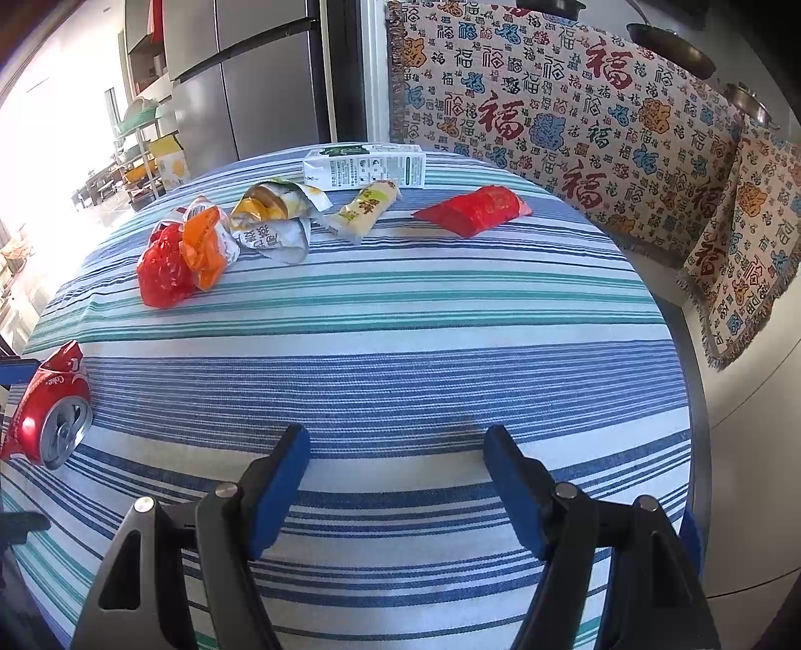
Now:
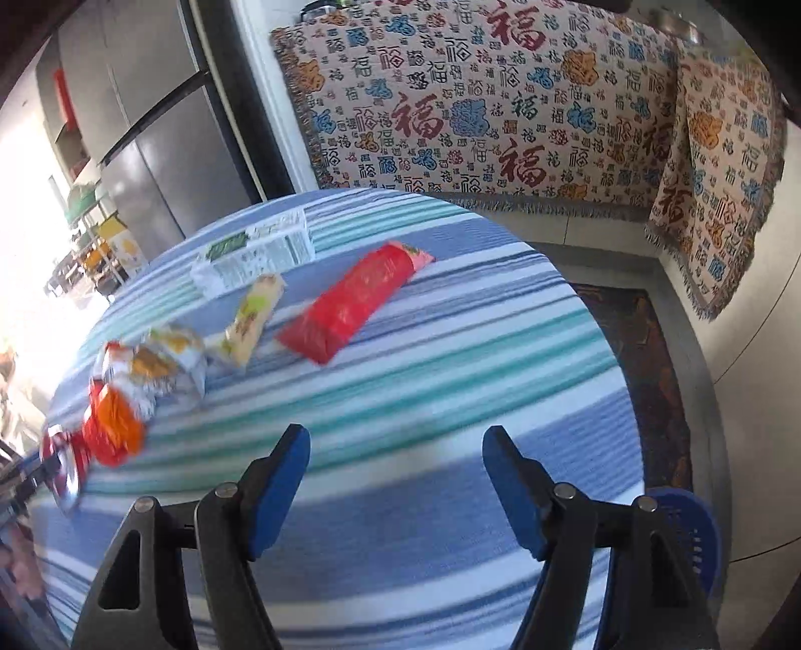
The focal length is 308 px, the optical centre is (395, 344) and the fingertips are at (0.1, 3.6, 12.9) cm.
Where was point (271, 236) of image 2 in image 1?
[393, 153]
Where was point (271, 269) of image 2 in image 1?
[382, 182]
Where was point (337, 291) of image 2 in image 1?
[472, 196]
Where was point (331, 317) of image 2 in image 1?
[469, 210]
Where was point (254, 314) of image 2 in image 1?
[375, 201]
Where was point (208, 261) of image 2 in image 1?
[325, 156]
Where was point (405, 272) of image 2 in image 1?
[514, 211]
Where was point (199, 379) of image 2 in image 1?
[307, 238]
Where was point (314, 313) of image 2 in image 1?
[450, 204]
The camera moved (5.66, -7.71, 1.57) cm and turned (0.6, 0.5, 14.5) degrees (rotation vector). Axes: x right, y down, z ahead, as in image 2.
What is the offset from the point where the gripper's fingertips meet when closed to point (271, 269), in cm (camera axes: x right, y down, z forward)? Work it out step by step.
In image 1: (382, 182)
Lens distortion: too large to triangulate
Depth ≈ 25.1 cm
Right of the camera ≈ -11.0 cm
Down from the camera ≈ -6.7 cm
Offset = (right, down, depth) − fingertips = (-11.0, -6.7, 25.1) − (0.1, 3.6, 12.9) = (-11.1, -10.3, 12.2) cm
Between the fingers? no
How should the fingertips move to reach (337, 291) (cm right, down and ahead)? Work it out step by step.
In image 1: (472, 196)
Lens distortion: too large to triangulate
Depth ≈ 17.9 cm
Right of the camera ≈ -3.5 cm
Down from the camera ≈ -3.2 cm
Offset = (right, down, depth) − fingertips = (-3.5, -3.2, 17.9) − (0.1, 3.6, 12.9) = (-3.6, -6.8, 5.0) cm
Between the fingers? no
